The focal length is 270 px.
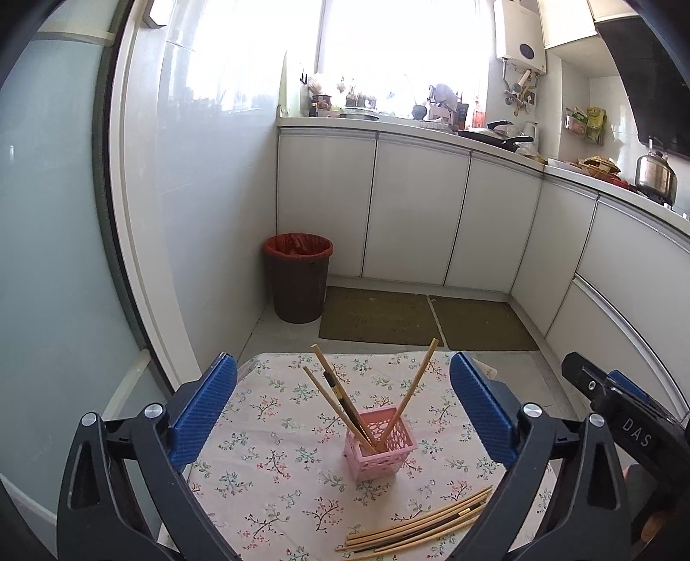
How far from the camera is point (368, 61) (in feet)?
4.073

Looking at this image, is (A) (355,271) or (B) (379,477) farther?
(A) (355,271)

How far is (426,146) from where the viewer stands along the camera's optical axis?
0.934 meters

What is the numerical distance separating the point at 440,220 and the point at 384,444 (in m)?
0.978

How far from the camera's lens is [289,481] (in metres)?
0.305

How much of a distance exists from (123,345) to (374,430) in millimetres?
342

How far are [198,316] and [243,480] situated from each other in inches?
16.07

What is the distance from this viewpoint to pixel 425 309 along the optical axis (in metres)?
1.199

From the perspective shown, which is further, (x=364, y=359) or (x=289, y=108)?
(x=289, y=108)

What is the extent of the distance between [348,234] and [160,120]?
2.945ft

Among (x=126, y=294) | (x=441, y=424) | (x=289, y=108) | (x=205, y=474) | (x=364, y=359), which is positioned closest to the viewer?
(x=126, y=294)

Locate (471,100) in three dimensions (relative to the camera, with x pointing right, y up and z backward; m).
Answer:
(0.809, 1.166, -1.273)

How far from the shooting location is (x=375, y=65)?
4.097 feet

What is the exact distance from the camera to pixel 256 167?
813 mm

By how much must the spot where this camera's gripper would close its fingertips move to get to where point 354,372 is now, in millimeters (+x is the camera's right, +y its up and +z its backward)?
(17, -142, -374)

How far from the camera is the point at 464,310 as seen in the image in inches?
47.73

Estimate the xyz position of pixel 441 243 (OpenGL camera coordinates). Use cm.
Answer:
(43.2, 17.7, -113.5)

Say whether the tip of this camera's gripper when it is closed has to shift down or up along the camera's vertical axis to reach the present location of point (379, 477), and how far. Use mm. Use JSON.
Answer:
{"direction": "down", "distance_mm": 259}

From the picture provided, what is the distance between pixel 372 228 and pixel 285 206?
38.8cm

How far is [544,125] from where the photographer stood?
1108 millimetres

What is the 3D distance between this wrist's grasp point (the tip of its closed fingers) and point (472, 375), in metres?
0.064

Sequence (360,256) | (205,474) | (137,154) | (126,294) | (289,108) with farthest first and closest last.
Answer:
(360,256) > (289,108) > (205,474) > (126,294) > (137,154)

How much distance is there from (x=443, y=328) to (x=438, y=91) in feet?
3.857

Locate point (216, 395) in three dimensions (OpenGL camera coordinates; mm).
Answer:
(-49, -43, -87)

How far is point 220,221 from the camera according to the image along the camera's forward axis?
2.097 feet

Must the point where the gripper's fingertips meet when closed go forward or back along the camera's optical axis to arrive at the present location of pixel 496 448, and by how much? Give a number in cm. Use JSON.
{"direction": "back", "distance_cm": 6.8}

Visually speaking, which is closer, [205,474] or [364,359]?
[205,474]
